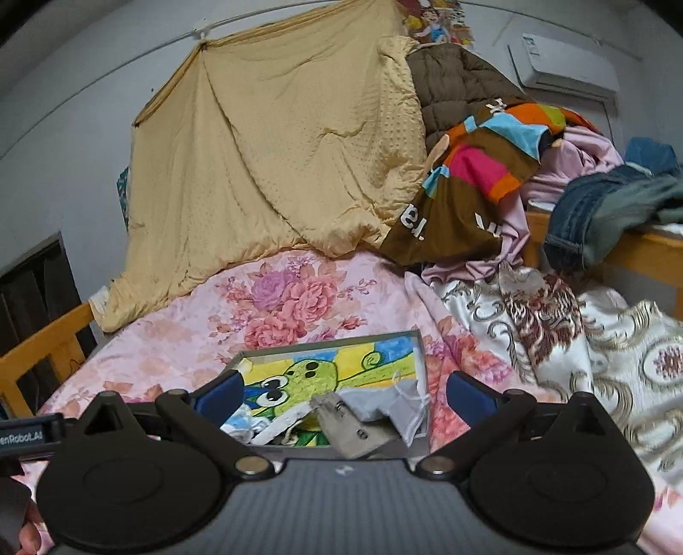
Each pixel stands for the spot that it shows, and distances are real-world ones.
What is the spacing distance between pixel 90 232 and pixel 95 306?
2.751 ft

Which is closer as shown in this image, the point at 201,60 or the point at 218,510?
the point at 218,510

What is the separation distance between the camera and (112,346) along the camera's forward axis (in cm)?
54.6

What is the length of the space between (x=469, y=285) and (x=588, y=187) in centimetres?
31.5

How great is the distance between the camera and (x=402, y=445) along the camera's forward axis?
298 mm

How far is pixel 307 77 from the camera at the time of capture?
1.056m

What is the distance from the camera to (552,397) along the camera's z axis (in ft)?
0.910

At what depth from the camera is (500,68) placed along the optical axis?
118.8 cm

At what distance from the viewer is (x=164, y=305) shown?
0.834 metres

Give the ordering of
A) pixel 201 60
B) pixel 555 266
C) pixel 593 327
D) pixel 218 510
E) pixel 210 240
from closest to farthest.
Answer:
1. pixel 218 510
2. pixel 593 327
3. pixel 555 266
4. pixel 210 240
5. pixel 201 60

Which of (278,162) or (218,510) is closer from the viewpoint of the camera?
(218,510)

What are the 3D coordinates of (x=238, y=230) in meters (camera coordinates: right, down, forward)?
(-0.333, -0.205, 0.928)

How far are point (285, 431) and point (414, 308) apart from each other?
0.357 meters

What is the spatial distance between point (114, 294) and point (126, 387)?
0.474m

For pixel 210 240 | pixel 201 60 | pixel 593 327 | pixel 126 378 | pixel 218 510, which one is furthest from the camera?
pixel 201 60

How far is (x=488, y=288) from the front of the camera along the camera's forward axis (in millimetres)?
561

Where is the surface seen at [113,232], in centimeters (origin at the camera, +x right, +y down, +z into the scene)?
(-114.9, -31.6, 123.0)

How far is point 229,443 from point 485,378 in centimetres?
37.6

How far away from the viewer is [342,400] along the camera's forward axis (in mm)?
356

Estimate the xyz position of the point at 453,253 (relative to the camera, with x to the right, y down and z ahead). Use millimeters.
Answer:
(218, -87, 619)

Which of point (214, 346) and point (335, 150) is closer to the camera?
point (214, 346)

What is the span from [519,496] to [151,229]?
1.334m

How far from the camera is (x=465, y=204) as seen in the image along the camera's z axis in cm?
60.0
